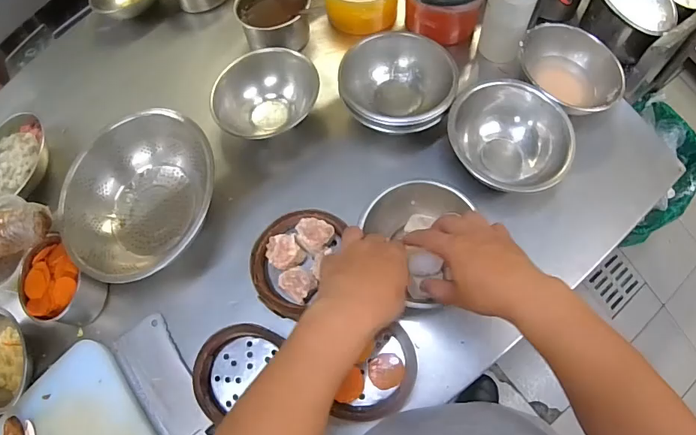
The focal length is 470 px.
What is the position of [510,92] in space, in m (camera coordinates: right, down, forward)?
(0.225, -0.181, 0.612)

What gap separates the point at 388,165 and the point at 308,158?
0.412ft

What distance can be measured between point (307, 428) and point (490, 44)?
0.630m

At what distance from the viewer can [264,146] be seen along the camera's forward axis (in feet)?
2.333

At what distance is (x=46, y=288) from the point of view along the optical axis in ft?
1.799

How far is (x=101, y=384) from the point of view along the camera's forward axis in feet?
1.780

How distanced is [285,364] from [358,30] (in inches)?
24.25

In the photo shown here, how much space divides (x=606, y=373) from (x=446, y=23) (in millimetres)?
588

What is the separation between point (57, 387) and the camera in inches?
21.57

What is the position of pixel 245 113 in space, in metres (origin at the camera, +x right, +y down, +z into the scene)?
(-0.160, -0.160, 0.693)

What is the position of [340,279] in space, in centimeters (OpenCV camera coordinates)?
(-0.7, 5.6, 41.9)

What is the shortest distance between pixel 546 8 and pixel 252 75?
0.533 metres

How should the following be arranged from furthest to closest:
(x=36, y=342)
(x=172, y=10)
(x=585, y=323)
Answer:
(x=172, y=10)
(x=36, y=342)
(x=585, y=323)

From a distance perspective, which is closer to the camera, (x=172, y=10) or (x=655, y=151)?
(x=655, y=151)

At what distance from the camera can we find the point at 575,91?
0.660m

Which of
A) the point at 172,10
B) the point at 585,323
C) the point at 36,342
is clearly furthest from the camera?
the point at 172,10

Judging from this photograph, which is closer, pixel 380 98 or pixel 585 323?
pixel 585 323

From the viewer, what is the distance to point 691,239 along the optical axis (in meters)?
1.413

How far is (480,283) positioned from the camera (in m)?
0.417

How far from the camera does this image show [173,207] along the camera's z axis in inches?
24.50

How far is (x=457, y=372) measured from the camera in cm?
54.5

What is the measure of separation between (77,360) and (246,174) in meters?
0.378
